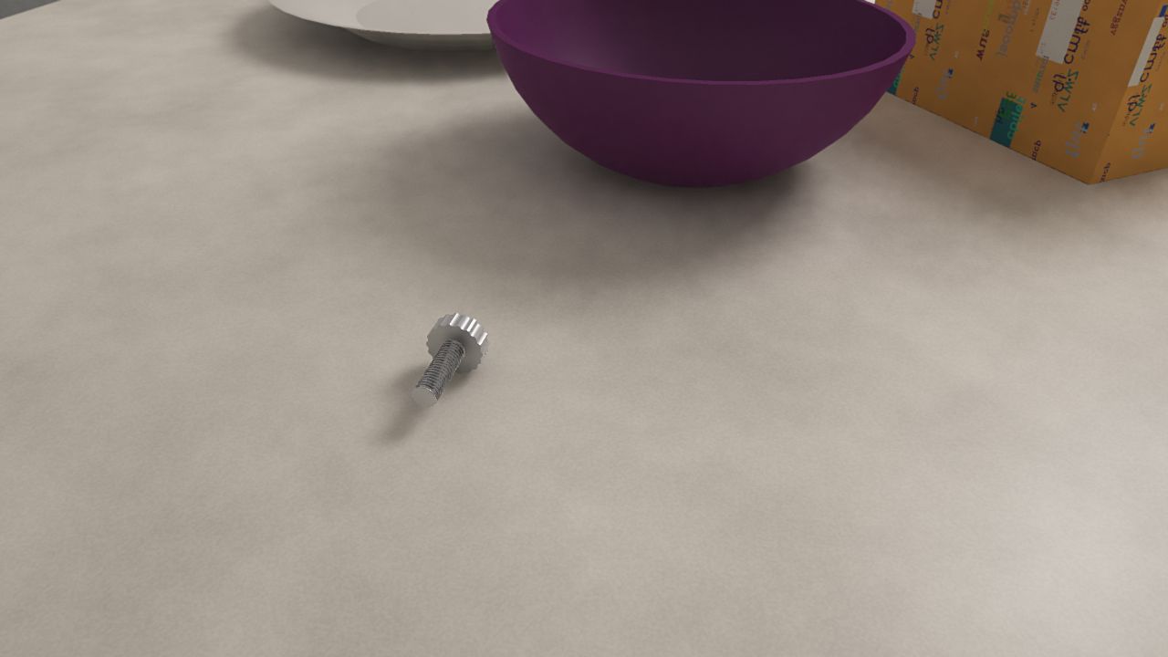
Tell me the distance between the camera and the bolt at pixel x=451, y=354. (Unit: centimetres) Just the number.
19.4
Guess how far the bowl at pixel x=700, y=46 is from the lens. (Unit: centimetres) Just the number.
35.6
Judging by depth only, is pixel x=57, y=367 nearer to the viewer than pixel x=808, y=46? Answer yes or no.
yes
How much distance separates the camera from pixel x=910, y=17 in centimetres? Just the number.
36.1
